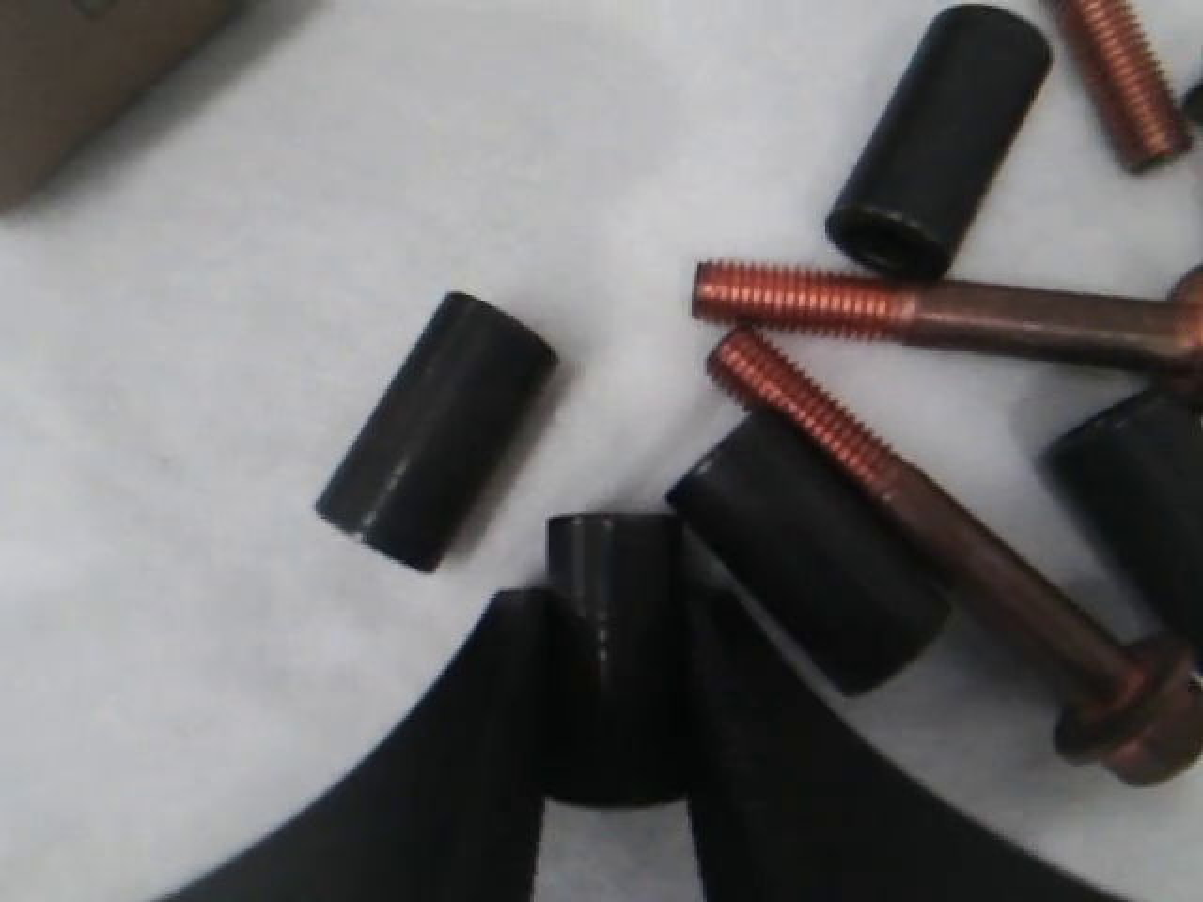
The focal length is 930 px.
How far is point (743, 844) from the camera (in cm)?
7.7
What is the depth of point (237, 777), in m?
0.123
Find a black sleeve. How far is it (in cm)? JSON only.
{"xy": [617, 660], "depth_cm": 10.6}
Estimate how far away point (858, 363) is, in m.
0.131
